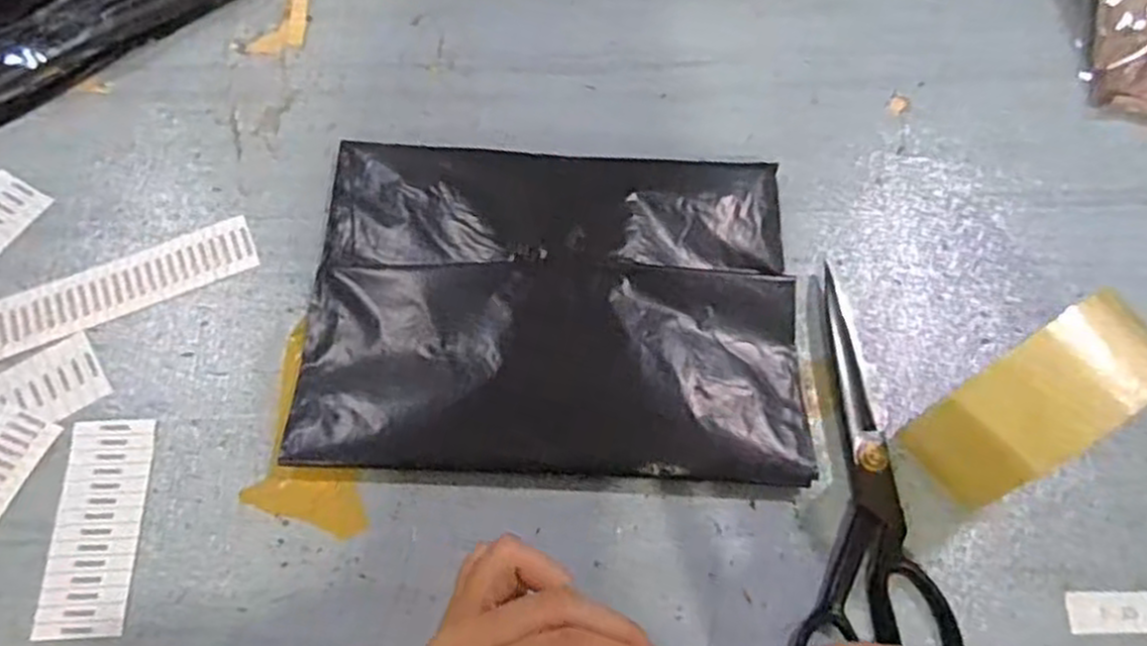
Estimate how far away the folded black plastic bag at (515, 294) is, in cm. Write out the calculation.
Edges: (308, 304), (795, 325)
Real size ≈ 27.9 cm
Size in the image = sqrt((795 - 308)^2 + (325 - 304)^2) = 487 px
Focal length ≈ 780 px
Distance = focal length * real size / size in the image = 780 * 27.9 / 487 = 44.7 cm
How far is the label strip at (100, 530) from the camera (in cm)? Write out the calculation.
Edges: (116, 420), (75, 639)
Real size ≈ 11.7 cm
Size in the image = sqrt((116 - 75)^2 + (639 - 420)^2) = 223 px
Distance = focal length * real size / size in the image = 780 * 11.7 / 223 = 40.9 cm
